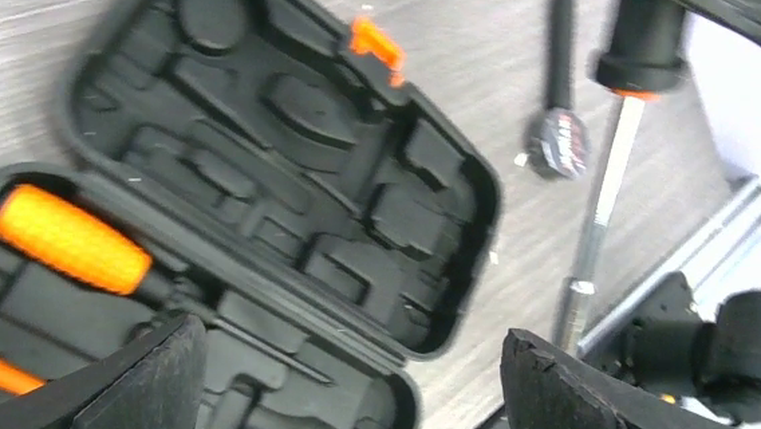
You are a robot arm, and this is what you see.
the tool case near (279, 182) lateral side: left
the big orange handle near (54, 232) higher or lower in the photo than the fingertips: higher
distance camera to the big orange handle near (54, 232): 9.7 in
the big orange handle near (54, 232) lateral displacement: left: 5.1 in
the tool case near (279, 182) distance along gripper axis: 6.7 in
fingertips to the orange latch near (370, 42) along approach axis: 10.6 in
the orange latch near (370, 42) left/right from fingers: right: 0.3 in
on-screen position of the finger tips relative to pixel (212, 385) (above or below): above
